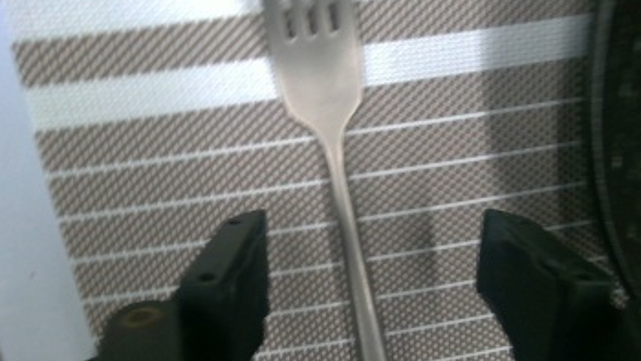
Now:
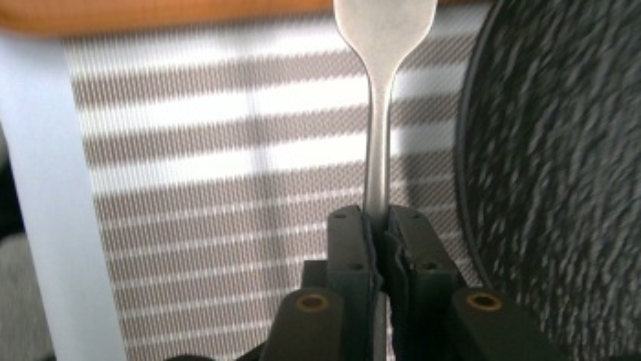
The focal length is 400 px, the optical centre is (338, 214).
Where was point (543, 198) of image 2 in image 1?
out of view
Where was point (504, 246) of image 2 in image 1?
out of view
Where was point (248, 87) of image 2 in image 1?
out of view
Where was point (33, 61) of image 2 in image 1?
out of view
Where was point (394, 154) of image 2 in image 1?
[473, 70]
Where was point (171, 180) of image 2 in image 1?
[148, 107]
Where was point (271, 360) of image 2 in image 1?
on the gripper
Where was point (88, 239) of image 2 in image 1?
[33, 193]
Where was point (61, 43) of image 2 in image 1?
out of view
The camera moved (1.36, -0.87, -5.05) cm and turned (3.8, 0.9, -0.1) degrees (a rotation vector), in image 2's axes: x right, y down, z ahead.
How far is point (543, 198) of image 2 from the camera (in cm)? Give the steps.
Match in image 1: out of view, so can't triangulate
Depth by eye ≈ 16.1 cm
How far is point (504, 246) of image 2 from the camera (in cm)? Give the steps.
Match in image 1: out of view, so can't triangulate
Depth by eye ≈ 15.6 cm
